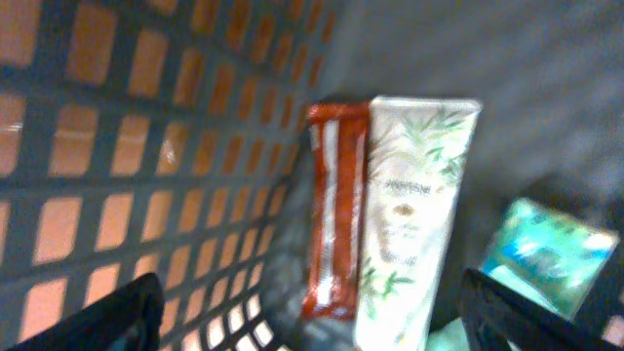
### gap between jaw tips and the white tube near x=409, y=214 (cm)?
It's 14.4 centimetres.

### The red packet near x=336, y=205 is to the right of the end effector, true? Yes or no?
yes

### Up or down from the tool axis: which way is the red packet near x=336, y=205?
It's down.

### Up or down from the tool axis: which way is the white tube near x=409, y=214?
Shift down.

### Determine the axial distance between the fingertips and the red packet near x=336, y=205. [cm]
About 14.2 centimetres along the axis.

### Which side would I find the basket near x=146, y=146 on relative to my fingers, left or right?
I'd say left.

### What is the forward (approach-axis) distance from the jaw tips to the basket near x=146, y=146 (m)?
That'd be 0.071 metres.

